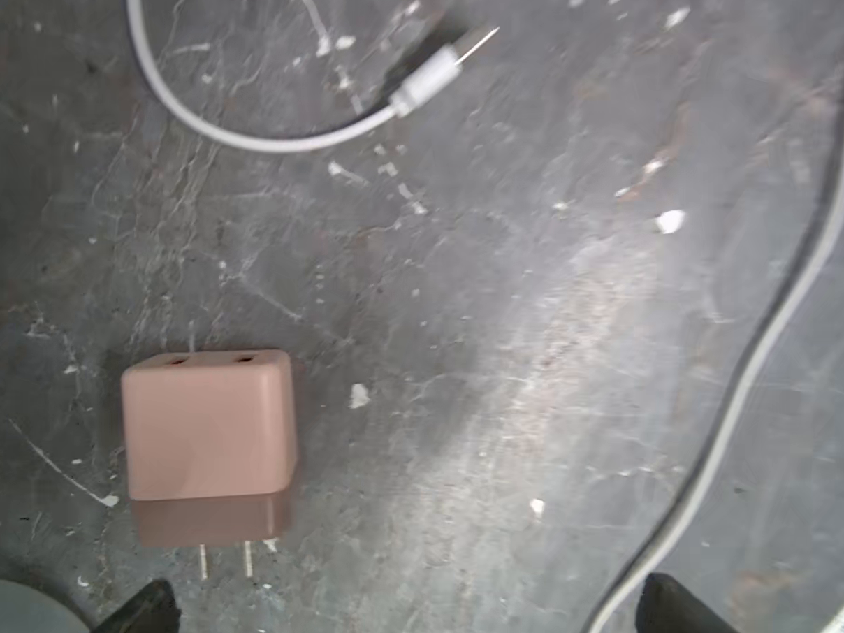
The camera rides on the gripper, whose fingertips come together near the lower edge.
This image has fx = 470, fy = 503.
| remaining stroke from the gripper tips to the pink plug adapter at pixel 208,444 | 3.5 cm |
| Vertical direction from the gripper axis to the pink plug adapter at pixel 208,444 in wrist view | up |
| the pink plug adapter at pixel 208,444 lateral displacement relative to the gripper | left 5.2 cm |
